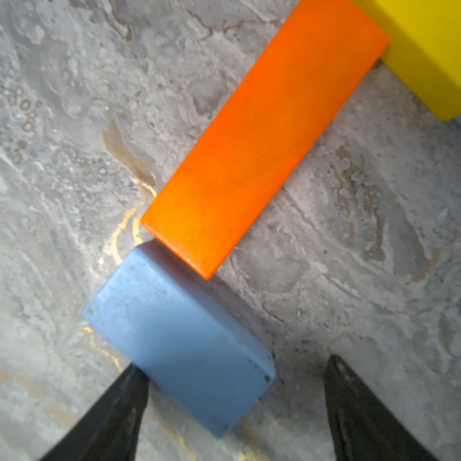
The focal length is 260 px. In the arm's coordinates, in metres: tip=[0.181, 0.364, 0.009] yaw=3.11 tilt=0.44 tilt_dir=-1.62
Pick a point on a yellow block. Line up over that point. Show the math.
Yellow block: at (458, 45)
Where the gripper would land: (241, 373)
Error right in the image ≈ 0.064 m
Error up in the image ≈ 0.101 m
Image right, in the arm's axes = (cos(yaw), sin(yaw)) = (cos(3.11), sin(3.11)) = (-1.000, 0.032)
Image up, in the arm's axes = (-sin(yaw), cos(yaw)) = (-0.032, -1.000)
Move = error right · image right + error up · image up = 0.064 · (-1.000, 0.032) + 0.101 · (-0.032, -1.000) = (-0.067, -0.099) m
New position = tip + move = (0.181, 0.364) + (-0.067, -0.099) = (0.114, 0.265) m
Length of the move = √((-0.067)² + (-0.099)²) = 0.120 m
Lined up before the move (within 0.02 m)? 0.120 ≥ 0.02, so no
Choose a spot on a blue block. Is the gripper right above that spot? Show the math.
Blue block: at (153, 311)
Where the gripper would land: (241, 373)
Error right in the image ≈ -0.028 m
Error up in the image ≈ 0.026 m
Image right, in the arm's axes = (cos(yaw), sin(yaw)) = (cos(3.11), sin(3.11)) = (-1.000, 0.032)
Image up, in the arm's axes = (-sin(yaw), cos(yaw)) = (-0.032, -1.000)
Move = error right · image right + error up · image up = -0.028 · (-1.000, 0.032) + 0.026 · (-0.032, -1.000) = (0.027, -0.027) m
New position = tip + move = (0.181, 0.364) + (0.027, -0.027) = (0.208, 0.337) m
Length of the move = √(0.027² + (-0.027)²) = 0.038 m
Lined up (within 0.02 m)? 0.038 ≥ 0.02, so no
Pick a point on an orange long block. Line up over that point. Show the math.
Orange long block: at (327, 45)
Where the gripper would land: (241, 373)
Error right in the image ≈ 0.026 m
Error up in the image ≈ 0.102 m
Image right, in the arm's axes = (cos(yaw), sin(yaw)) = (cos(3.11), sin(3.11)) = (-1.000, 0.032)
Image up, in the arm's axes = (-sin(yaw), cos(yaw)) = (-0.032, -1.000)
Move = error right · image right + error up · image up = 0.026 · (-1.000, 0.032) + 0.102 · (-0.032, -1.000) = (-0.029, -0.101) m
New position = tip + move = (0.181, 0.364) + (-0.029, -0.101) = (0.152, 0.263) m
Length of the move = √((-0.029)² + (-0.101)²) = 0.105 m
Lined up before the move (within 0.02 m)? 0.105 ≥ 0.02, so no
